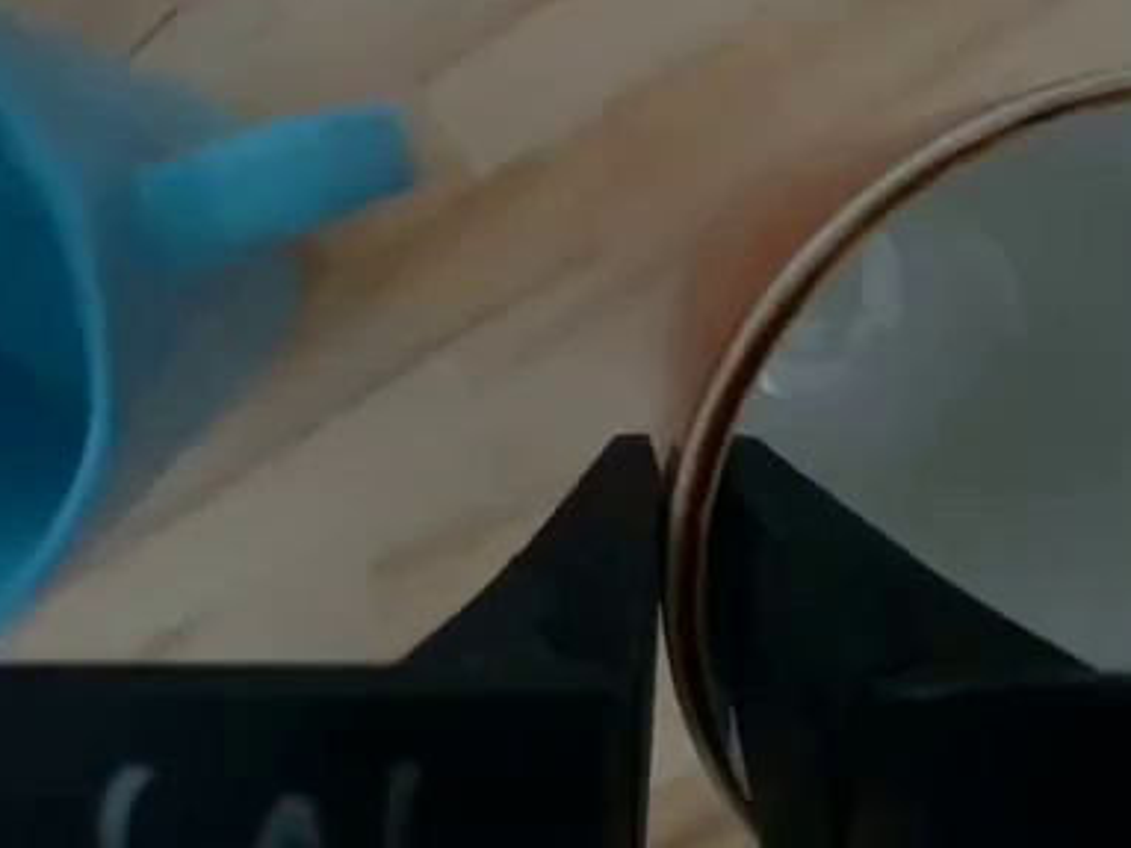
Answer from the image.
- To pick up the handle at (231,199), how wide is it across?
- 0.5 inches
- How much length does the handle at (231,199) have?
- 1.3 inches
